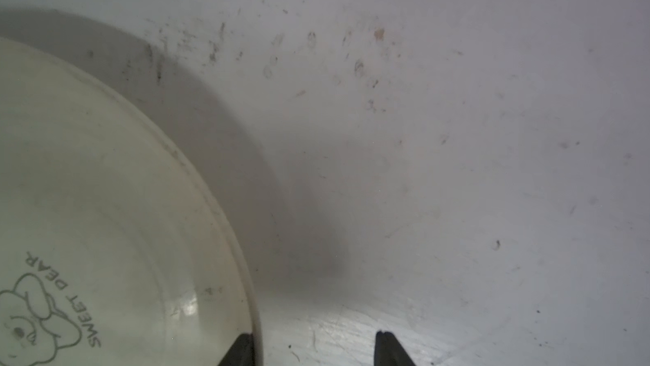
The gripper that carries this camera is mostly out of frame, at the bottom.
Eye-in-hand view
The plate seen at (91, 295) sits 9.4 cm from the gripper's fingertips.
